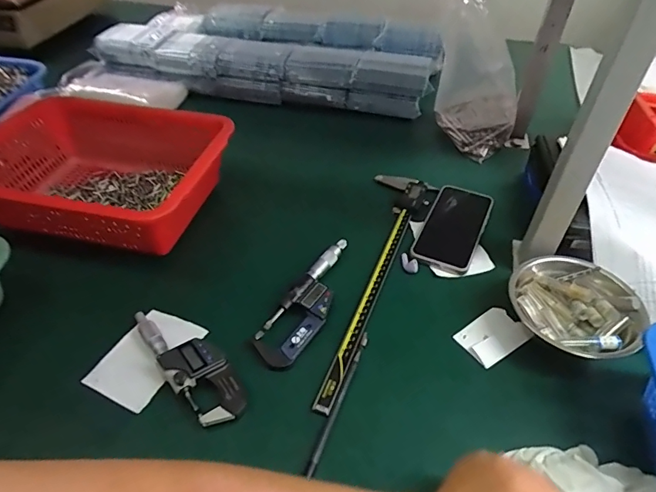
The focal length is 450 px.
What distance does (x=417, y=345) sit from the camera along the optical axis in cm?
47.4

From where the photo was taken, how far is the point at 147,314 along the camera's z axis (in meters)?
0.503

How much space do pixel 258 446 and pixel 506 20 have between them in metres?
0.787

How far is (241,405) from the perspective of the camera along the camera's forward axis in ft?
1.366

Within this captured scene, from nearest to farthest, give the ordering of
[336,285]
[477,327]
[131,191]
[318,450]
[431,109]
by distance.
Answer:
[318,450] < [477,327] < [336,285] < [131,191] < [431,109]

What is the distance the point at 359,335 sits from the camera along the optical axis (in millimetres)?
477

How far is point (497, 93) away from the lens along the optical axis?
791 millimetres

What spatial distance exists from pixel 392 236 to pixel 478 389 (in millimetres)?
218

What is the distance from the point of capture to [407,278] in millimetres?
548

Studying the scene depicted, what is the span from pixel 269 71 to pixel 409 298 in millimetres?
539

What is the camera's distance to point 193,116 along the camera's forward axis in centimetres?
66.5

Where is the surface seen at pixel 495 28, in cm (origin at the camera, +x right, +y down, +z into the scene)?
(29.8, -38.7, 80.8)

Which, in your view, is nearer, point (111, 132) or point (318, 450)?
point (318, 450)

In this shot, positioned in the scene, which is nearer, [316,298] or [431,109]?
[316,298]

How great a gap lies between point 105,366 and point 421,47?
33.39 inches

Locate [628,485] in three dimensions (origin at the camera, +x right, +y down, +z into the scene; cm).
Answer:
(24.3, 19.4, 36.7)

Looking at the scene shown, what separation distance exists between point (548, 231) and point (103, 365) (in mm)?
489

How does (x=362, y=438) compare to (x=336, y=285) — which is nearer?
(x=362, y=438)

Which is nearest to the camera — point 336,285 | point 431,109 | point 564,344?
point 564,344

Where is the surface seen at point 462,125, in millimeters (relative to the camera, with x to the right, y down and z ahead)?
(225, -202, 759)

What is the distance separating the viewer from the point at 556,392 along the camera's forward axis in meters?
0.458

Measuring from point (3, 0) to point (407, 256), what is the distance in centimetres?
109.6

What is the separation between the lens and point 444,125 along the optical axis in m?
0.778
